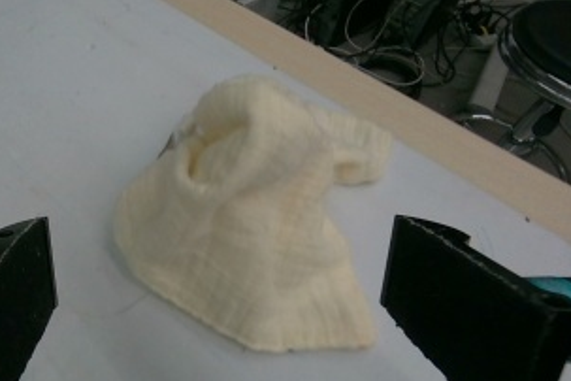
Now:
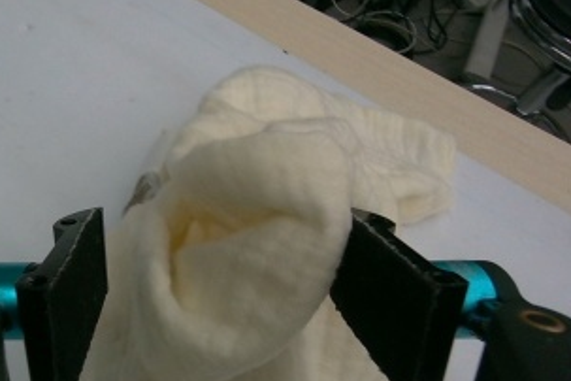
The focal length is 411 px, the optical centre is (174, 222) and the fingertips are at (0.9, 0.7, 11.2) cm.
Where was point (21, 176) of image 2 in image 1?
[88, 140]
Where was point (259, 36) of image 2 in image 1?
[257, 57]
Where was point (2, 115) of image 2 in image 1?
[75, 102]
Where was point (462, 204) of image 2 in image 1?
[394, 177]
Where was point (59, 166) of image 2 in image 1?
[114, 135]
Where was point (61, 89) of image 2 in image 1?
[115, 87]
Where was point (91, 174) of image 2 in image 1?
[136, 140]
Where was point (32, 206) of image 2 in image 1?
[96, 158]
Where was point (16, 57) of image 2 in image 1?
[83, 66]
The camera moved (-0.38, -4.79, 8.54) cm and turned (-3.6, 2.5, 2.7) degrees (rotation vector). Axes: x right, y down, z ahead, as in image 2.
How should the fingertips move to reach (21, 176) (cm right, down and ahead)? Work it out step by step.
In image 1: (88, 140)
Lens distortion: small
Without the rotation = (88, 140) rotated by (3.6, -2.5, -2.7) degrees = (63, 116)
Parallax in y = 116 − 176 = -60 px
Pixels from centre = 116 − 222 = -106 px
Depth = (focal length × move down − pixels from centre × move ahead) ÷ parallax = (411 × (-4.79) − (-106) × 8.54) ÷ (-60) = (-1968.69 − (-905.24)) ÷ (-60) = -1063.45 ÷ (-60) = 17.7 cm
Right of the camera = (x − centre x) × depth ÷ focal length = (21 − 174) × 17.7 ÷ 411 = -6.6 cm
Down from the camera = (y − centre y) × depth ÷ focal length = (176 − 222) × 17.7 ÷ 411 = -2.0 cm
Offset = (right, down, depth) − fingertips = (-6.6, -2.0, 17.7) − (0.9, 0.7, 11.2) = (-7.5, -2.7, 6.5) cm
Would closing now pinch that exact spot? no
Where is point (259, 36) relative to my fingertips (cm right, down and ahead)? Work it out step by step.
In image 1: (257, 57)
Lens distortion: small
Without the rotation = (257, 57) rotated by (3.6, -2.5, -2.7) degrees = (232, 24)
Parallax in x = 232 − 259 = -27 px
Pixels from centre = 232 − 174 = 58 px
Depth = (focal length × move right − pixels from centre × move ahead) ÷ parallax = (411 × (-0.38) − 58 × 8.54) ÷ (-27) = (-156.18 − 495.32) ÷ (-27) = -651.5 ÷ (-27) = 24.1 cm
Right of the camera = (x − centre x) × depth ÷ focal length = (259 − 174) × 24.1 ÷ 411 = 5.0 cm
Down from the camera = (y − centre y) × depth ÷ focal length = (36 − 222) × 24.1 ÷ 411 = -10.9 cm
Offset = (right, down, depth) − fingertips = (5.0, -10.9, 24.1) − (0.9, 0.7, 11.2) = (4.1, -11.6, 12.9) cm
Would closing now pinch that exact spot? no
